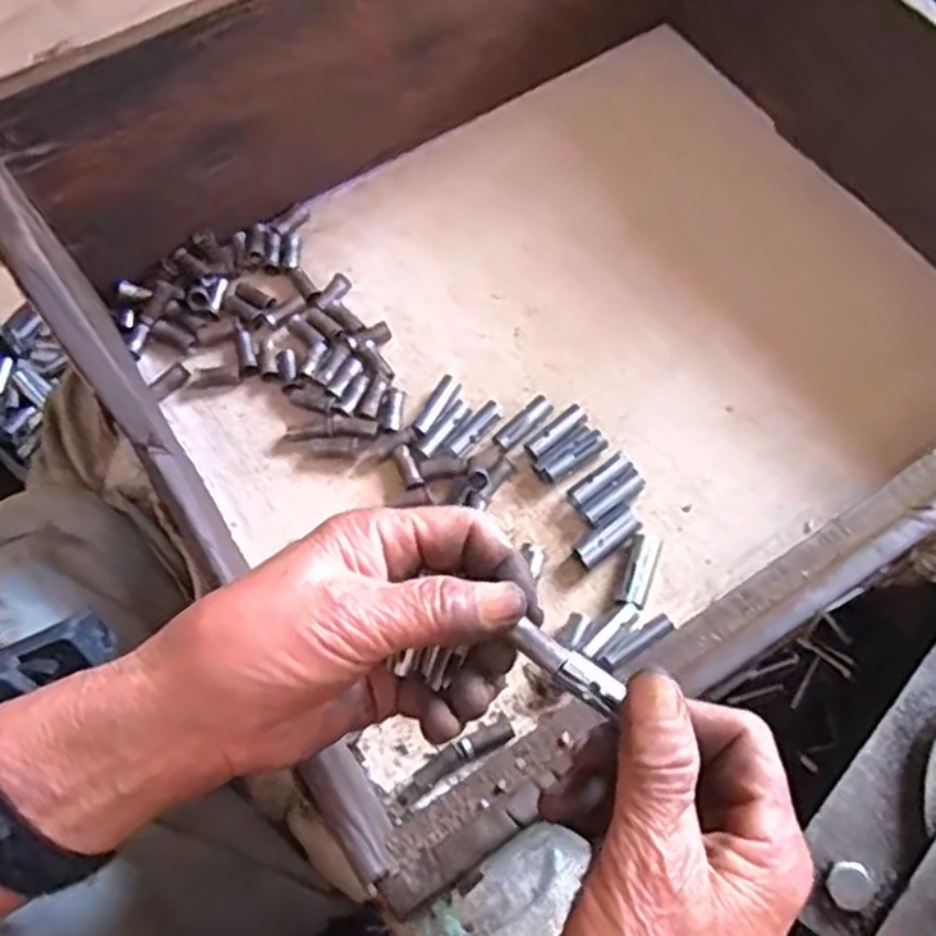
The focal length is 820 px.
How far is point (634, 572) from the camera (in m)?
0.398
